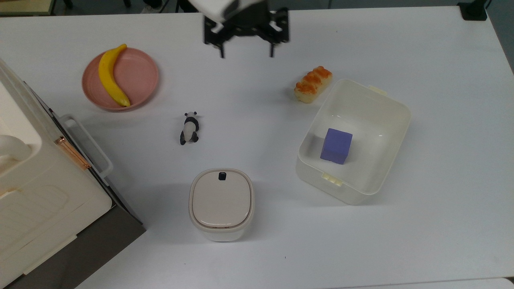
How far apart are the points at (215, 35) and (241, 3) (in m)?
0.149
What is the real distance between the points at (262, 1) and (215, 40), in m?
0.135
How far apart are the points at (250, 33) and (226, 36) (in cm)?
4.1
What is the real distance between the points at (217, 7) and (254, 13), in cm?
8.4
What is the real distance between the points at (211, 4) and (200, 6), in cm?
1.8
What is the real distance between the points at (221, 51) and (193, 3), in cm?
16.8
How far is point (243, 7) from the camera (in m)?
0.522
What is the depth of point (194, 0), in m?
0.484
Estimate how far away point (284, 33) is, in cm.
61.3
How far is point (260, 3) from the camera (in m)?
0.527
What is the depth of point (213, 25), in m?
0.597
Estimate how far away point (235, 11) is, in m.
0.534
